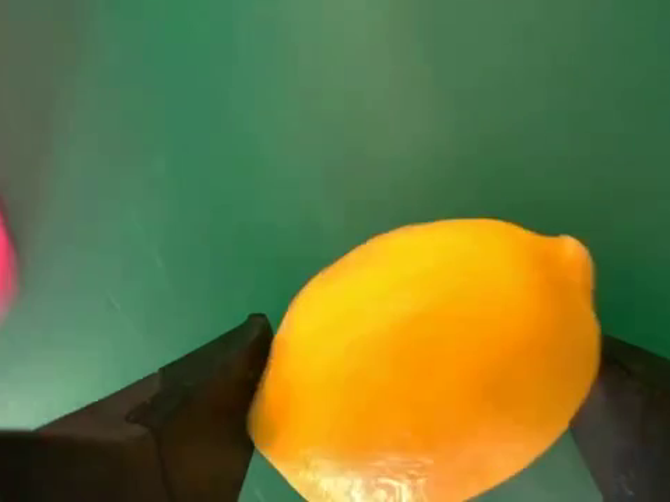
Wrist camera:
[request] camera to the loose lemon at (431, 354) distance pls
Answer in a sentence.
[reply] From the lens, the loose lemon at (431, 354) is about 7 cm away.
